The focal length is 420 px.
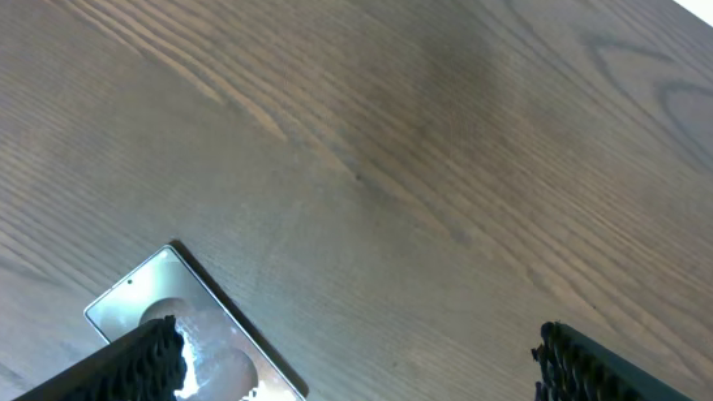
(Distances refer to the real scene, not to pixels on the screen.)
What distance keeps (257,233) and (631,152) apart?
14.39 inches

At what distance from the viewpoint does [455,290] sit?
364 millimetres

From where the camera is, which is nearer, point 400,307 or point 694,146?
point 400,307

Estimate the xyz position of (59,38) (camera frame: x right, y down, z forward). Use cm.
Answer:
(-23.6, -12.9, 34.0)

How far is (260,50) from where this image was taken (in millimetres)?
364

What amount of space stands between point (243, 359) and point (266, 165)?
153 millimetres

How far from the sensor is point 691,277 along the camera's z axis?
0.40m

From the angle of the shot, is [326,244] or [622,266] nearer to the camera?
[326,244]

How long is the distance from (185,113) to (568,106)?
0.35m

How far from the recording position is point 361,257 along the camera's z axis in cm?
35.5

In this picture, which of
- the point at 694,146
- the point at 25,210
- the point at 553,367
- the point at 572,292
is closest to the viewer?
the point at 553,367

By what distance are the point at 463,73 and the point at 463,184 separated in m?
0.10

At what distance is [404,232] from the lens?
364 mm

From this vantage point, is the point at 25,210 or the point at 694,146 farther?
the point at 694,146

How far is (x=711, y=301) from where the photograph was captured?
1.317ft

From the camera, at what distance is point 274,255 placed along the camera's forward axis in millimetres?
345

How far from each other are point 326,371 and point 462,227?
0.17 metres

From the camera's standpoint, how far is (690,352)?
0.39 metres

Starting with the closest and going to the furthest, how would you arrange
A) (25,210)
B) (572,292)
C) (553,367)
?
(553,367)
(25,210)
(572,292)

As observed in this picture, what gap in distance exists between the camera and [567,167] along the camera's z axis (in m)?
0.40

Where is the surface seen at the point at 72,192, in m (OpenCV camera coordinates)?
(-0.217, -0.007, 0.328)

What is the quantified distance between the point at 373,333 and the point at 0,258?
0.934 feet

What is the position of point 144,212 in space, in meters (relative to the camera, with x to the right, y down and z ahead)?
(-0.165, 0.010, 0.334)
